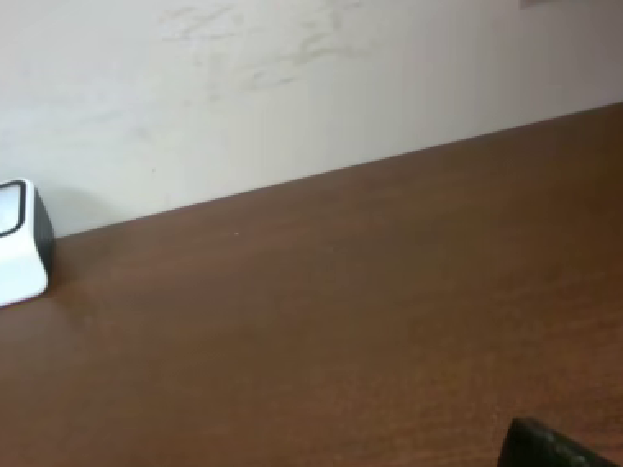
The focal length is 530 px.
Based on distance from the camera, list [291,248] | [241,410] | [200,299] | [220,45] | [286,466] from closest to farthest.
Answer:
[286,466] < [241,410] < [200,299] < [291,248] < [220,45]

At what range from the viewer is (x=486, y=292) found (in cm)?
39.4

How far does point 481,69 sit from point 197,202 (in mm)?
335

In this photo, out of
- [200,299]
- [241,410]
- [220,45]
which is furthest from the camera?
[220,45]

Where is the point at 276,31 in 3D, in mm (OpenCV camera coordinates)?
(-37, -201, 539)

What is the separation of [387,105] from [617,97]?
248 mm

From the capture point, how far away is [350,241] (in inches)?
19.06

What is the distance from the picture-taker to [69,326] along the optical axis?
0.434m

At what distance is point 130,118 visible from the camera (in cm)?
55.4

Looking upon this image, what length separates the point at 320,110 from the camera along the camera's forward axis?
0.586 meters

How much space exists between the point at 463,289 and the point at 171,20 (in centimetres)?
36.9

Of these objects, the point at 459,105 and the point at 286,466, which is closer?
the point at 286,466

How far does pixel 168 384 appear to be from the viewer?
0.355 meters

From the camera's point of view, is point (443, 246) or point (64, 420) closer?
point (64, 420)

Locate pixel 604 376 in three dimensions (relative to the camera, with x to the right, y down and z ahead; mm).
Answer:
(157, 78, 316)

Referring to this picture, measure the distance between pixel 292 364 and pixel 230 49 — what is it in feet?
1.105

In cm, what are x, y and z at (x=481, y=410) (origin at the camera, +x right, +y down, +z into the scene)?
(9.1, 9.7, 30.5)

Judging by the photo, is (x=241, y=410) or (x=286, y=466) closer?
(x=286, y=466)

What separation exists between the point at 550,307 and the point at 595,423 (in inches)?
3.73

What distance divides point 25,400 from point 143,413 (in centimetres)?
10.3

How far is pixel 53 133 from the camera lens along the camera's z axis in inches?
21.55

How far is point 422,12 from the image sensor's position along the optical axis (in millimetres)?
554

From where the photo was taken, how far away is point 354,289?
1.380 ft
